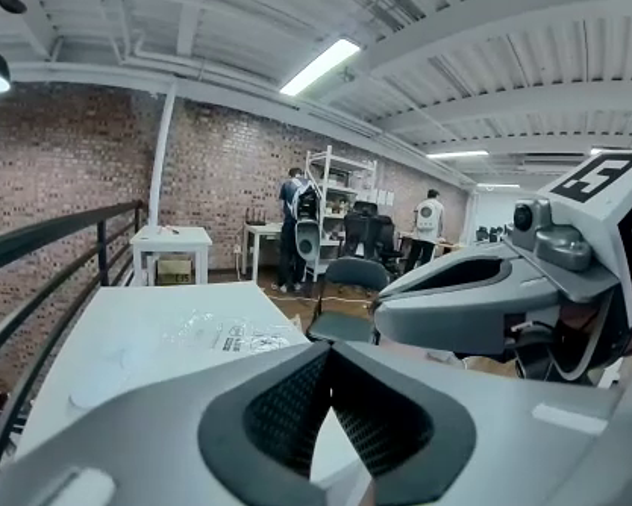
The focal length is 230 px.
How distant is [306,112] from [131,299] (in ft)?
11.408

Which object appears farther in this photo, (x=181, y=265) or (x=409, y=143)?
(x=409, y=143)

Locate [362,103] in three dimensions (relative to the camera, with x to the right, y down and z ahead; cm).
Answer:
(74.3, -242.6, 321.5)

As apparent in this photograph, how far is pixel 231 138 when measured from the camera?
278.8cm

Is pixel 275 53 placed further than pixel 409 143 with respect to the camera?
No

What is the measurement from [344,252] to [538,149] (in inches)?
147.07

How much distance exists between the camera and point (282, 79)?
2.716 m

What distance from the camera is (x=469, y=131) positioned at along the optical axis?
326.0 centimetres

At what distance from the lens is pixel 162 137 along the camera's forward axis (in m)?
2.235

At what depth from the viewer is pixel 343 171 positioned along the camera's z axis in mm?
3536

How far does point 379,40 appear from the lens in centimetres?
171.5

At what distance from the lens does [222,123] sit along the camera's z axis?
2.675 metres

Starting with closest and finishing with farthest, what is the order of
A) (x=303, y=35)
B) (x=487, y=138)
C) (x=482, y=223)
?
(x=303, y=35)
(x=487, y=138)
(x=482, y=223)

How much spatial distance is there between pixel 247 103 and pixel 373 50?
1.817m

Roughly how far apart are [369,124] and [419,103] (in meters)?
0.860

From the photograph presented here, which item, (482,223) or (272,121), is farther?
(482,223)

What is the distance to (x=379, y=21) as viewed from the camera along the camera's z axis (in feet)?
4.760

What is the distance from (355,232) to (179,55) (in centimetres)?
296.5

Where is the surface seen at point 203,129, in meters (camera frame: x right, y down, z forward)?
(-1.480, -1.571, 2.578)

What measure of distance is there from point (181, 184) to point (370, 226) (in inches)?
96.20

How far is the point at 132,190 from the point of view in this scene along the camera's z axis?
231.3 centimetres

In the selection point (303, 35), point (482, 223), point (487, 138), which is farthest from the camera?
point (482, 223)

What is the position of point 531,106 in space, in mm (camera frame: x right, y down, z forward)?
(2490, -1660, 1687)
